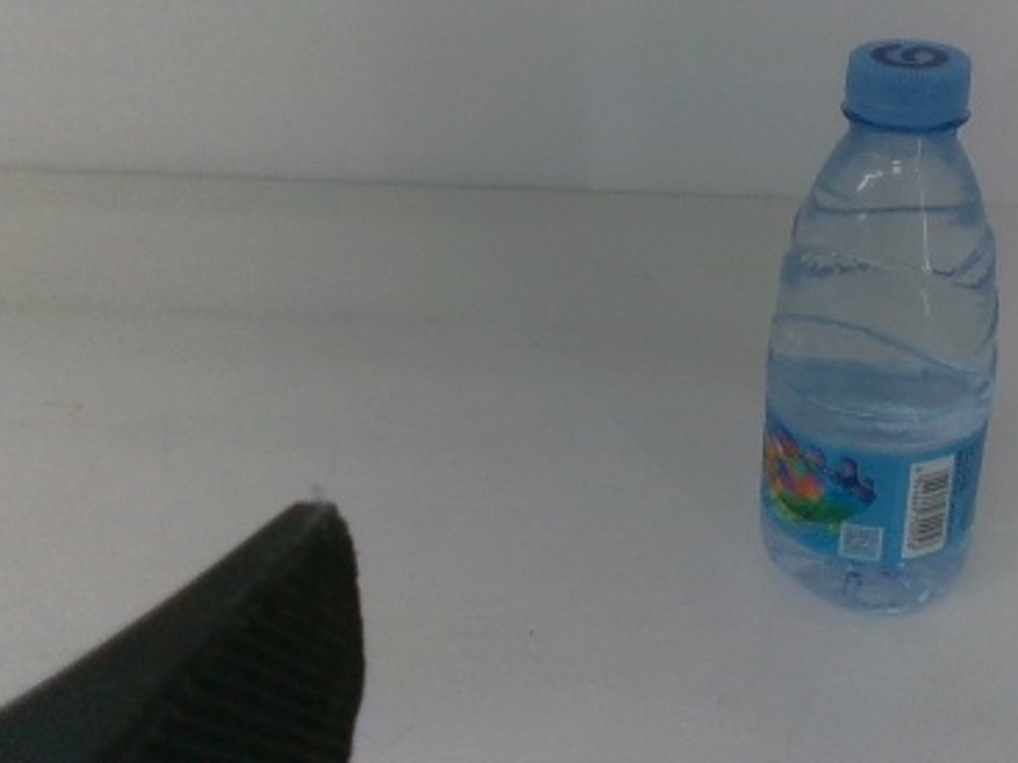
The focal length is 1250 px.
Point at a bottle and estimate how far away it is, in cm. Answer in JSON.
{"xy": [883, 328], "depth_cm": 34.2}
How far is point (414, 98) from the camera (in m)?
0.641
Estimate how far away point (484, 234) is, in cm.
61.5
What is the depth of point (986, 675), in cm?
36.5
